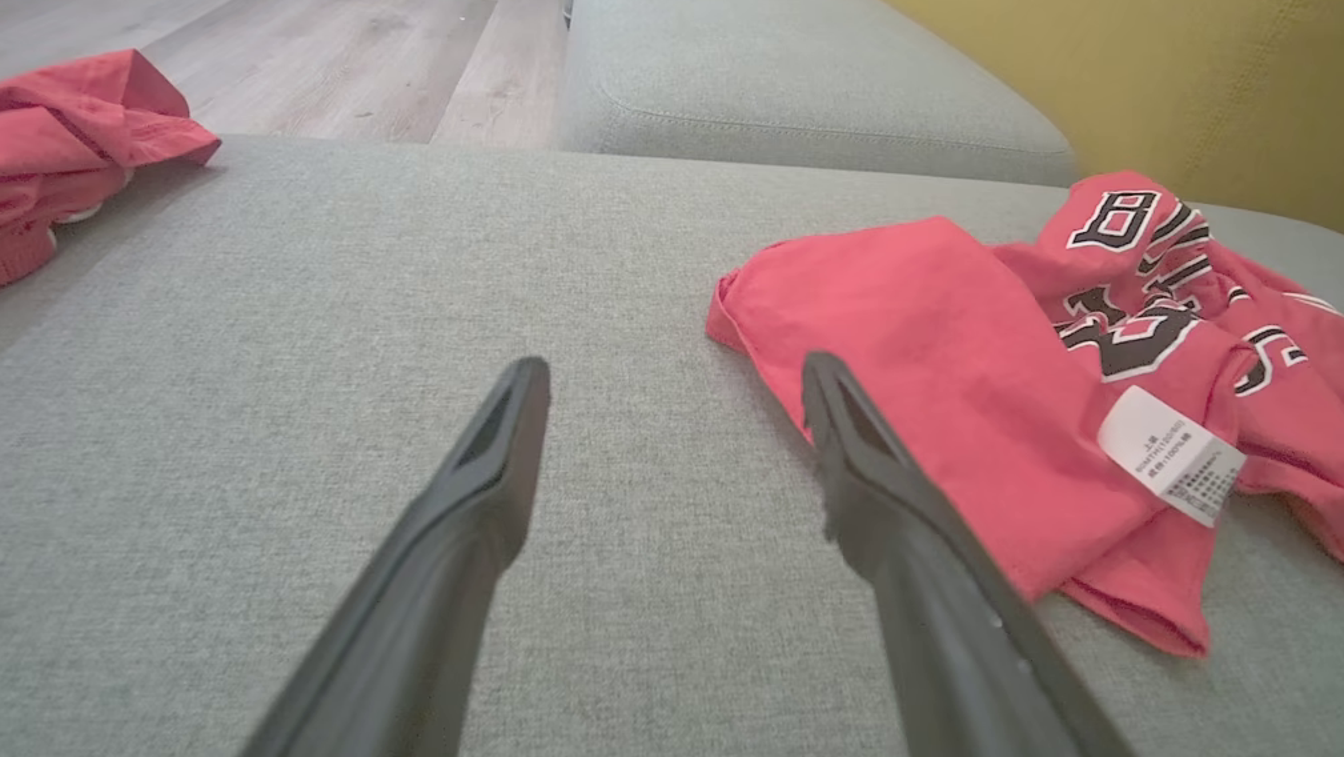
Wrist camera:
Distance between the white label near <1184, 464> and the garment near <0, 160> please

435 millimeters

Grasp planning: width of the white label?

25 millimeters

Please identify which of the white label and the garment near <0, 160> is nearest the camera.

The white label

